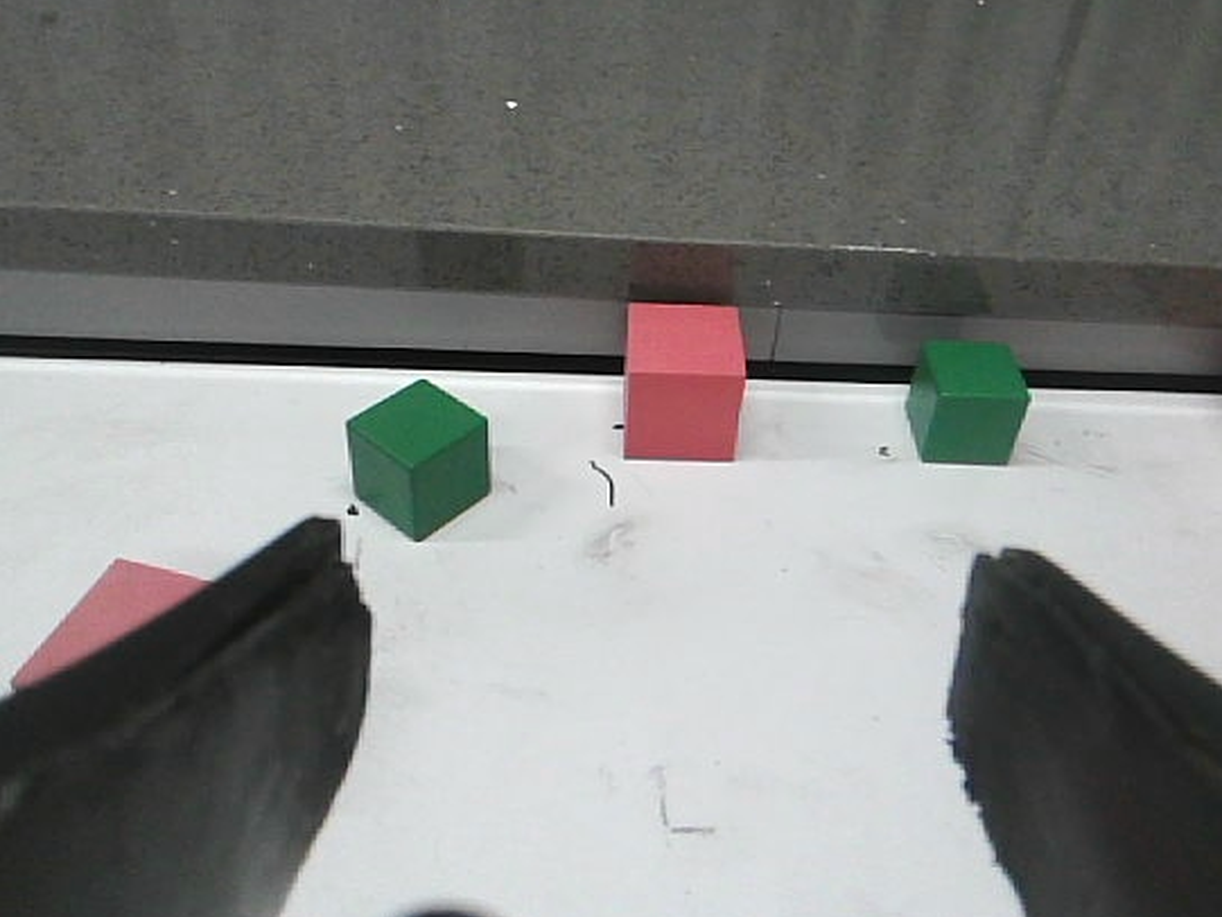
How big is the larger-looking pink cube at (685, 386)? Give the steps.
Physical size ~ 8.1 cm
Edges: (685, 306), (685, 459)
Apparent size = 459 - 306 = 153 px
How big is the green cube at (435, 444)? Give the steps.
Physical size ~ 7.3 cm
Edges: (359, 498), (480, 414)
Apparent size = sqrt((480 - 359)**2 + (498 - 414)**2) = 147 px
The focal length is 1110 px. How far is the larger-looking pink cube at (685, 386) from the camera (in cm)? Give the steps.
Depth = focal length * physical size / apparent size = 1110 * 8.1 / 153 = 58.8 cm
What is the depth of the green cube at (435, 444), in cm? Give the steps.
Depth = focal length * physical size / apparent size = 1110 * 7.3 / 147 = 55.1 cm
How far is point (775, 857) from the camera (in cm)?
41.3
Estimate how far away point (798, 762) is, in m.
0.446
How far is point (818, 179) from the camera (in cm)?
64.5
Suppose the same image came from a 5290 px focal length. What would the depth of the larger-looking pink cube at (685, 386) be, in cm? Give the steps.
Depth = focal length * physical size / apparent size = 5290 * 8.1 / 153 = 280.1 cm
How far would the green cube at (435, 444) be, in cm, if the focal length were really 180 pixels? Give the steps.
Depth = focal length * physical size / apparent size = 180 * 7.3 / 147 = 8.9 cm
